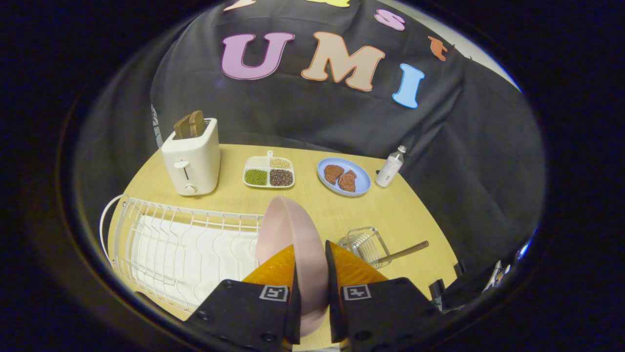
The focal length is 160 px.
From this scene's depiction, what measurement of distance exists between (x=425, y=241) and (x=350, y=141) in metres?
0.762

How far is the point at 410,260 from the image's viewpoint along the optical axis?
0.350 m

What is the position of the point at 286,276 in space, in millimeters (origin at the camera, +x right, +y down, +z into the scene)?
(-18, 66, 81)

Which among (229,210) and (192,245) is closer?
(192,245)

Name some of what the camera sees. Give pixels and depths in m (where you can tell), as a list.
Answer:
- small wire basket (366,244)
- white wire dish rack (181,244)
- wooden-handled spoon (407,252): 0.224 m
- light wooden counter (337,210): 0.462 m
- round pale pink plate (288,232)

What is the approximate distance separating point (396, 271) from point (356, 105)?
2.702ft

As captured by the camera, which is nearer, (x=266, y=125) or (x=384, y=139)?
(x=266, y=125)

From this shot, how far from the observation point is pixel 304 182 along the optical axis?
0.533 m

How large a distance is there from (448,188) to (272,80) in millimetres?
1267

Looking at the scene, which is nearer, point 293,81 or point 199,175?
point 199,175

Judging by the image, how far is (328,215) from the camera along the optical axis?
0.437 m

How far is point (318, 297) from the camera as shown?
6.8 centimetres

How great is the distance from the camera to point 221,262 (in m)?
0.238

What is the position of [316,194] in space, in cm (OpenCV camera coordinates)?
(0.0, 4.3, 49.7)

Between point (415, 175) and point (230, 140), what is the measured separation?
1289 millimetres

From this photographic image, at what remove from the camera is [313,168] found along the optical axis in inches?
24.46

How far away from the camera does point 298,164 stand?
0.620m

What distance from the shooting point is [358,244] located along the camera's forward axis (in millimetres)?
348
